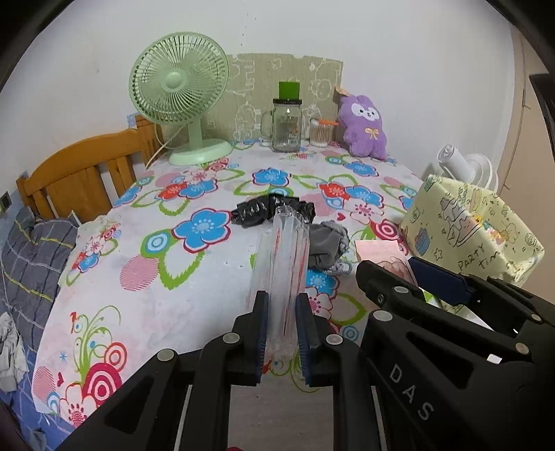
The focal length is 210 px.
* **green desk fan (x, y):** (180, 101)
